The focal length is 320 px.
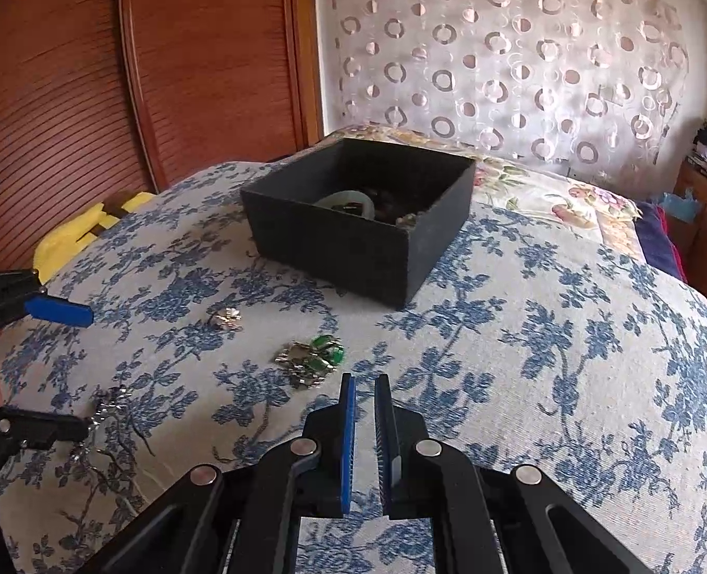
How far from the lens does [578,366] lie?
0.15 metres

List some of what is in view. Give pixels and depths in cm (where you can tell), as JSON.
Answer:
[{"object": "blue-flowered bed cover", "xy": [575, 371], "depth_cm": 14.5}, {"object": "pale bangle", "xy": [348, 199]}]

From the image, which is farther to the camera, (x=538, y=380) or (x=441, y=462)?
(x=538, y=380)

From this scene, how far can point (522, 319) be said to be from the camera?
0.18 meters

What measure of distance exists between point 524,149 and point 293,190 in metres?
1.96

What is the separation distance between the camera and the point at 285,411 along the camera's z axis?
0.478 feet

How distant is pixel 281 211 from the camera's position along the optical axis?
19.4cm

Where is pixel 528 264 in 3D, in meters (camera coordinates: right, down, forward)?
(0.131, -0.019, 0.216)

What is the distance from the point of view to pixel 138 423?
0.457 ft

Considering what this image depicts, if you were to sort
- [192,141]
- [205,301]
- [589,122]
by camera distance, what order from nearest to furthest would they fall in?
[205,301]
[192,141]
[589,122]

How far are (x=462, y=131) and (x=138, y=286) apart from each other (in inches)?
81.08

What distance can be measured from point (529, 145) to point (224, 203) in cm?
194.9

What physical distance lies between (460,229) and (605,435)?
0.597 feet

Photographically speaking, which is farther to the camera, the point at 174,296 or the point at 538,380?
the point at 174,296

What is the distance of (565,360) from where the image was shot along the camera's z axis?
5.95 inches

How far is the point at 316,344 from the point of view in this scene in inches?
6.48

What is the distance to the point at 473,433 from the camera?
0.13 metres

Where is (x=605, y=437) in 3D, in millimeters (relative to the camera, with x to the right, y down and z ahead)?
(128, 75, 112)
